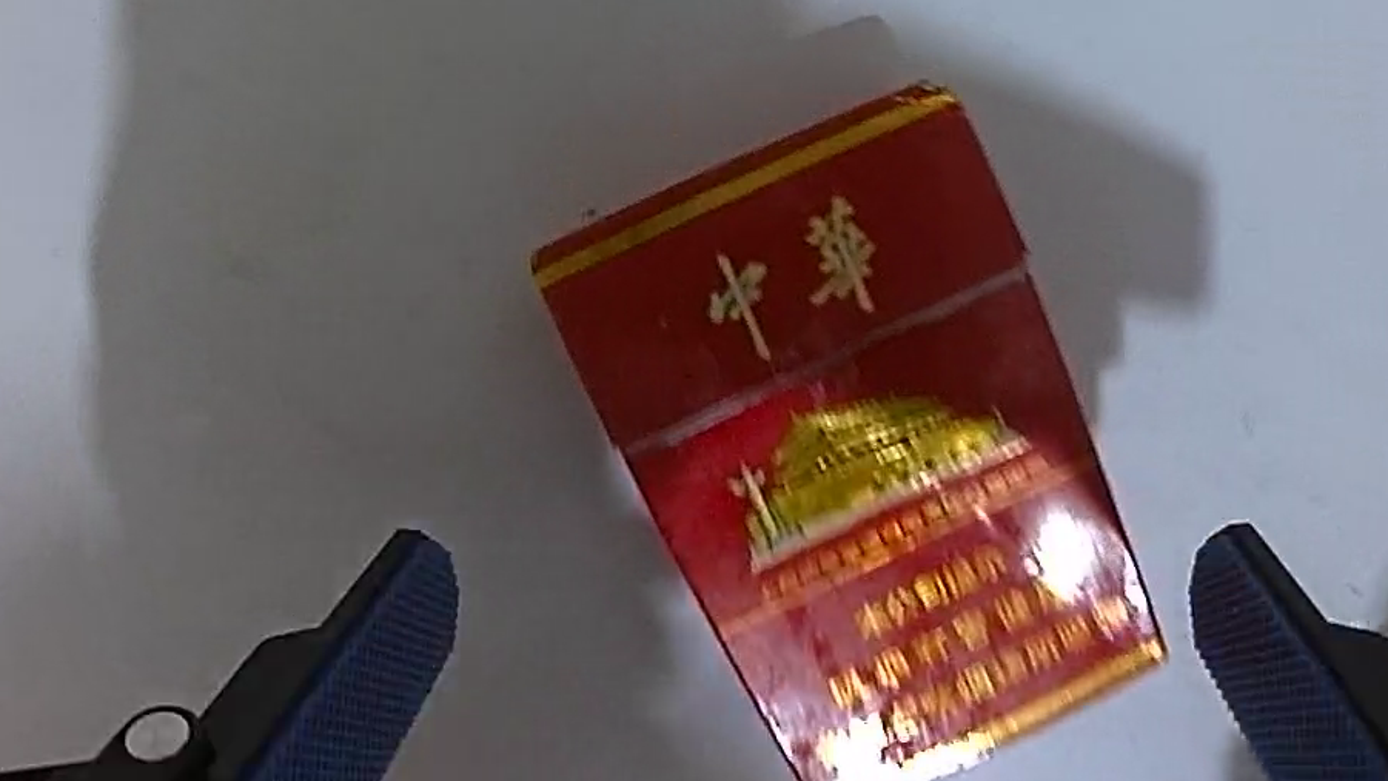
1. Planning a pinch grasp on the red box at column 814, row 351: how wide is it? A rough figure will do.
5 cm
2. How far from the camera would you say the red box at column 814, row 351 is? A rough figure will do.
11 cm
